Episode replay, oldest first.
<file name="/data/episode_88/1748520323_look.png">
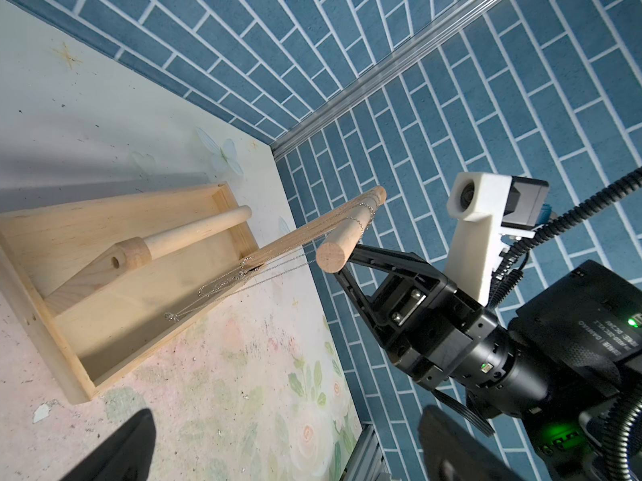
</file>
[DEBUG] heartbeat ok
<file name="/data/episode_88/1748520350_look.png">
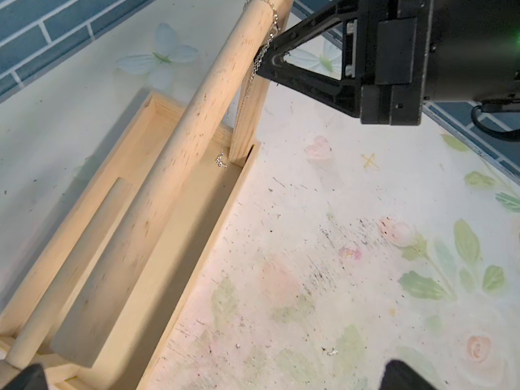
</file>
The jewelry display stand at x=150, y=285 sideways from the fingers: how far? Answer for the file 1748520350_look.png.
Left: 7 cm.
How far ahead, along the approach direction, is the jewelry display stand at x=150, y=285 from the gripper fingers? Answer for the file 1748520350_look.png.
22 cm.
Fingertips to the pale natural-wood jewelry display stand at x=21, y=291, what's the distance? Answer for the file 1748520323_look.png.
23 cm.
